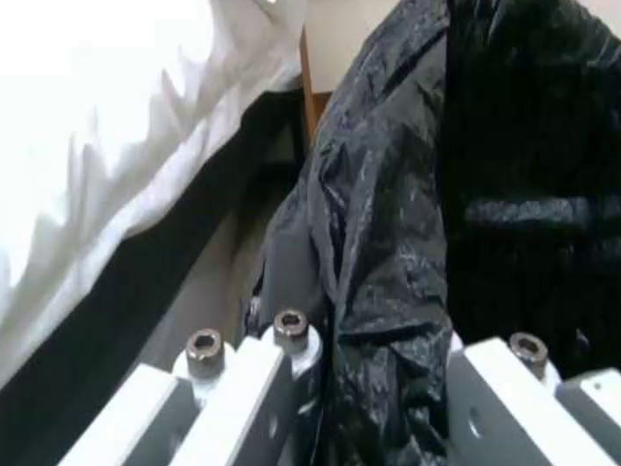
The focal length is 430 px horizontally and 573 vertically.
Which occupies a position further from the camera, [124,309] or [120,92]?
[124,309]

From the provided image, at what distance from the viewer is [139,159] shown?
347 mm

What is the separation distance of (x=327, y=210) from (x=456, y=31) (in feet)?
0.263

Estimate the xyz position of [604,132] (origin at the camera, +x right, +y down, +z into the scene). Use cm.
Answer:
(13.0, -3.3, 18.8)

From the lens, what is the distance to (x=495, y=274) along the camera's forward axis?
0.209 meters

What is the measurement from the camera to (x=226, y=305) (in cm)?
79.8

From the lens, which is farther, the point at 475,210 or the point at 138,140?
the point at 138,140

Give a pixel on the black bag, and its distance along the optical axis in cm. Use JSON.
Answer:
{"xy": [512, 187], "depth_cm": 20.1}

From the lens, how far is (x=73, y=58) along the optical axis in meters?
0.290

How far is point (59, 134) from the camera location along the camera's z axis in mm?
273

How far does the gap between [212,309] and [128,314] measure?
29.7cm

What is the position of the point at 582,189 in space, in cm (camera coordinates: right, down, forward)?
(12.7, -1.5, 20.0)

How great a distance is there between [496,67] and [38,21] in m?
0.276

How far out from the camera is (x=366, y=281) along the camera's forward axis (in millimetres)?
108

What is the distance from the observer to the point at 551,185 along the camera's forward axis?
20.0 centimetres

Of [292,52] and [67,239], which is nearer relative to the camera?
[67,239]

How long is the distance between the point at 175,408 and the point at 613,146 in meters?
0.202

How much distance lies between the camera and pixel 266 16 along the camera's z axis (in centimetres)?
55.8
